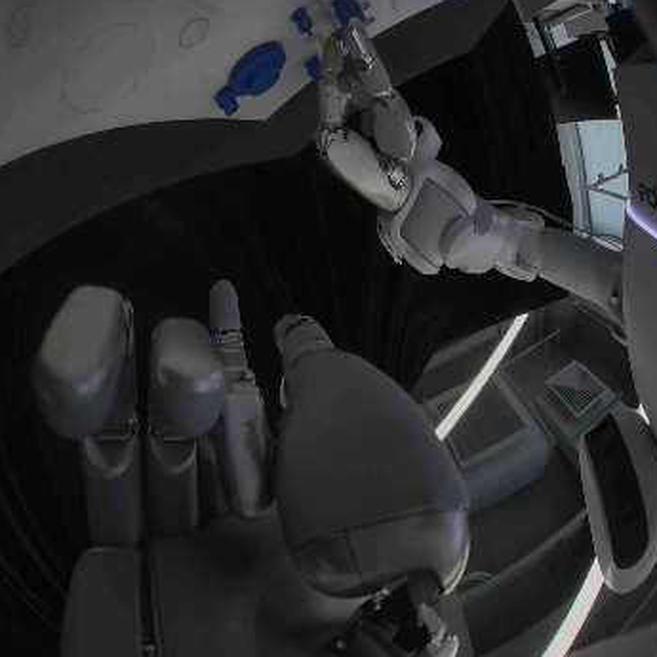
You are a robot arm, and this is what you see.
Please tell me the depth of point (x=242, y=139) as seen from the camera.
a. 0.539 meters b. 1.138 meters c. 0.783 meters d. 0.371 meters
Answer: d
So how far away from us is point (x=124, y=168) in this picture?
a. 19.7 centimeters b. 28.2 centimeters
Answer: a
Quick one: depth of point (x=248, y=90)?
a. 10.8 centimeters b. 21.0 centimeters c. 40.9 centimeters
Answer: b
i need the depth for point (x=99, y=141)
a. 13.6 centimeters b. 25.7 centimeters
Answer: a
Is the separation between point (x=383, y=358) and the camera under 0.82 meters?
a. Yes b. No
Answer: b
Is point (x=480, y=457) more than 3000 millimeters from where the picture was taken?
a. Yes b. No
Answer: b
